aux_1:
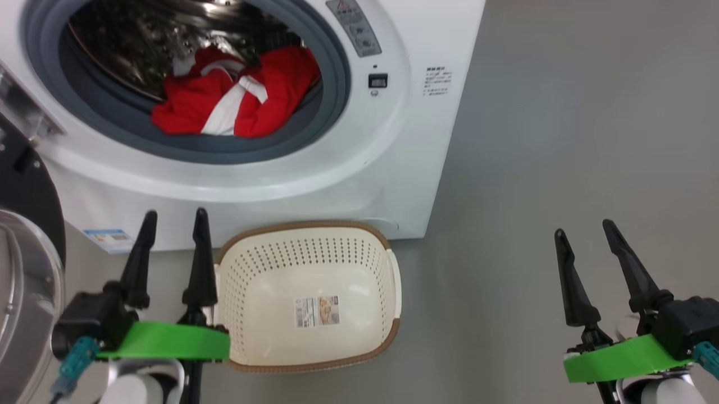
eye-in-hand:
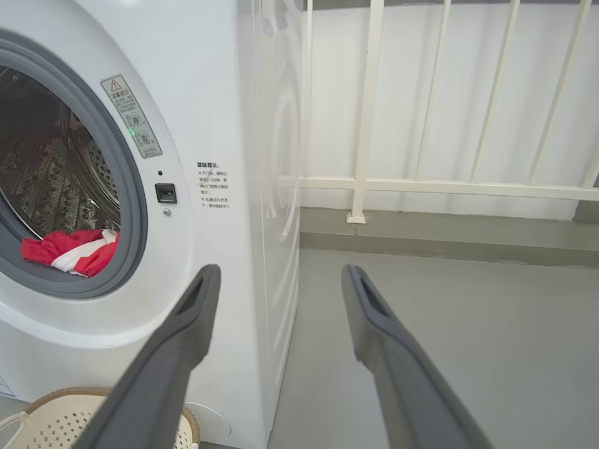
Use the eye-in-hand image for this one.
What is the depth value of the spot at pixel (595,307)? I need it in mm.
approx. 900 mm
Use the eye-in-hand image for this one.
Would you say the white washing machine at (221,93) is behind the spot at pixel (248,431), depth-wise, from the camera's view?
no
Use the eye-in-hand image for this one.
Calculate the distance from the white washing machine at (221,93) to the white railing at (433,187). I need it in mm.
approx. 1108 mm
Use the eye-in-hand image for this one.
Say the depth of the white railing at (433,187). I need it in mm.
approx. 1215 mm
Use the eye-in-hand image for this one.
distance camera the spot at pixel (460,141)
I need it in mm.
approx. 1203 mm
